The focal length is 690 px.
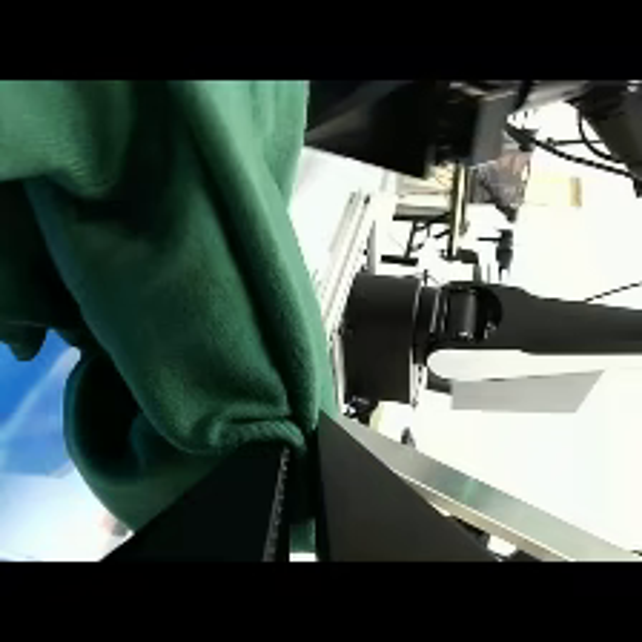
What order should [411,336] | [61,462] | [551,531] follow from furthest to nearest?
[411,336] → [551,531] → [61,462]

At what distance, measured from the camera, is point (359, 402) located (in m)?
0.778

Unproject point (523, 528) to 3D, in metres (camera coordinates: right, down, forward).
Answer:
(0.160, 0.141, 0.491)

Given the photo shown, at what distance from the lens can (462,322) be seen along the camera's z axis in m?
0.668

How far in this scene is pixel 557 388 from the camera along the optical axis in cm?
182.7

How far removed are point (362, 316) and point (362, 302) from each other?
15mm

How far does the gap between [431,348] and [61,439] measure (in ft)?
1.511

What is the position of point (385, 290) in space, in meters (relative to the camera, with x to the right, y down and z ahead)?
(0.087, -0.042, 0.695)

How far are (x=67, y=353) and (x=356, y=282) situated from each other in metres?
0.477

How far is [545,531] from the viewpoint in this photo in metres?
0.490

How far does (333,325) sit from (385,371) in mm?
91

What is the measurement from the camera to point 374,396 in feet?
2.446

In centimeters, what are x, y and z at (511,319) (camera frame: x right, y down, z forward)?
(19.0, -1.1, 61.8)

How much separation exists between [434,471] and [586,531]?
0.376 ft

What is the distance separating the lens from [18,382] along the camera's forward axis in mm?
233

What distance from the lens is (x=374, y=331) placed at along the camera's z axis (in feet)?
2.262

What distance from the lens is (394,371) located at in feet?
2.332

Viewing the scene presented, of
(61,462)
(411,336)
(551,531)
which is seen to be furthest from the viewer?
(411,336)

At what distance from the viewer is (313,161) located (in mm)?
613

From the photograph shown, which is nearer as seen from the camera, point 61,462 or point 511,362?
point 61,462

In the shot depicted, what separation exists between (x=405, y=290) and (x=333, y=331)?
9.0cm

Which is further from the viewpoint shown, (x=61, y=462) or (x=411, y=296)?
(x=411, y=296)
